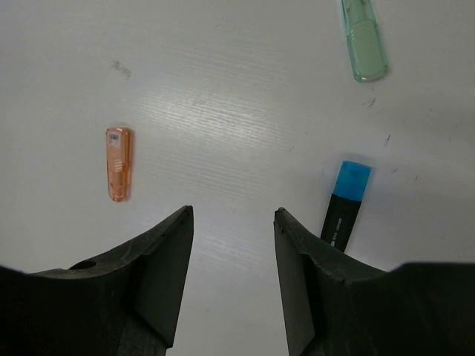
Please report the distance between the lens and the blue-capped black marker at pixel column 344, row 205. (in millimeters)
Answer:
268 mm
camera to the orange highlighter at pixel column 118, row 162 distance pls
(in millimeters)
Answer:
324 mm
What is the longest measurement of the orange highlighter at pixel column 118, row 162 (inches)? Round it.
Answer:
3 in
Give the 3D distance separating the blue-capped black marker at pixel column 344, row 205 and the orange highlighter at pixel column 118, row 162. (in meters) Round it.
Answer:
0.24 m
